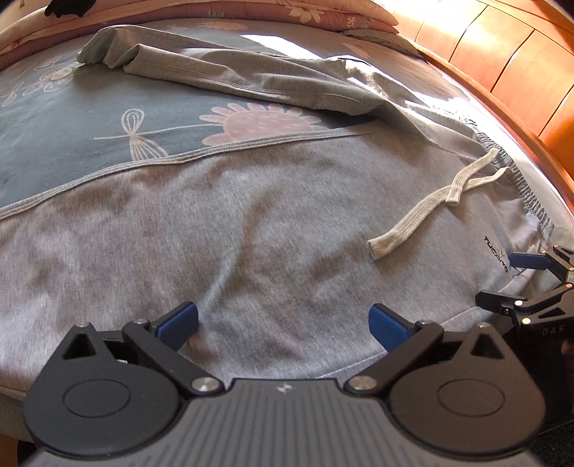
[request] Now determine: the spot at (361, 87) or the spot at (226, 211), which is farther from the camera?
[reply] the spot at (361, 87)
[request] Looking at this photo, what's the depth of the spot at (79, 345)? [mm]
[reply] 71 mm
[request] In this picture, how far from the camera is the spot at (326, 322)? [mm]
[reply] 164 mm
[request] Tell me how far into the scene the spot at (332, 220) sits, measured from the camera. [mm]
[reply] 208 mm
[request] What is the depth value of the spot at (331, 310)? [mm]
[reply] 169 mm
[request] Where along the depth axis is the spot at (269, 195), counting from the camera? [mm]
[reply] 207 mm
